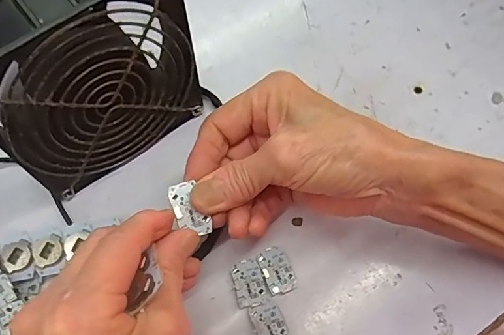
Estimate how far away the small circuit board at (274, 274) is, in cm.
26.1
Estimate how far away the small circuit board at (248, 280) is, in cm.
25.6
